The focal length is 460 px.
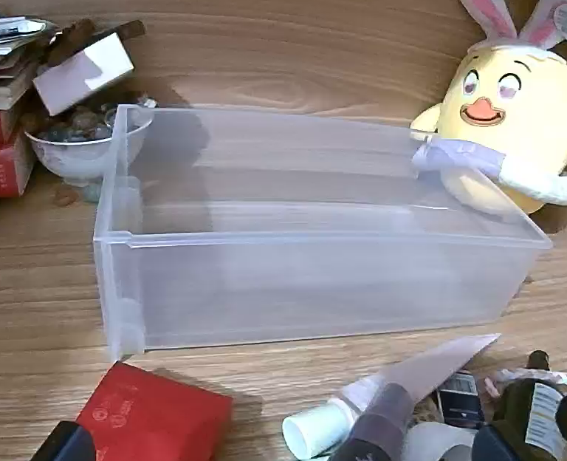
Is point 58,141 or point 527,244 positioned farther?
point 58,141

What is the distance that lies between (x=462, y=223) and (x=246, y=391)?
8.58 inches

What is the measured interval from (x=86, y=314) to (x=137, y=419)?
0.102 meters

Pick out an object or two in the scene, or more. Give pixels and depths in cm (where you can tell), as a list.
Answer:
- bowl (86, 145): 30.3 cm
- empty clear plastic bin (307, 255)

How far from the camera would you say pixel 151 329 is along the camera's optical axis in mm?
215

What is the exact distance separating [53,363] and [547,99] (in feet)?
1.415

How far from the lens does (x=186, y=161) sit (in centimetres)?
33.6

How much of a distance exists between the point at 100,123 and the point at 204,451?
0.260 m

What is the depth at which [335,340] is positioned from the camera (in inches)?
10.16

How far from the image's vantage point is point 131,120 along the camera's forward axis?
30.6cm

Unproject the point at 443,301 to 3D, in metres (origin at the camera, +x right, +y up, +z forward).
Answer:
(0.097, -0.041, 0.261)

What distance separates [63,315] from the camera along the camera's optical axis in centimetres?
23.6

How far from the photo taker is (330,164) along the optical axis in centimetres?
36.9

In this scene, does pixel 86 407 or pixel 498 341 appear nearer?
pixel 86 407

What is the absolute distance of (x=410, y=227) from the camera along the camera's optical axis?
0.383 m

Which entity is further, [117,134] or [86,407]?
[117,134]

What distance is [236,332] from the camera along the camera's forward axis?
0.234 metres

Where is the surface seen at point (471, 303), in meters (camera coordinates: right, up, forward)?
(0.121, -0.044, 0.270)
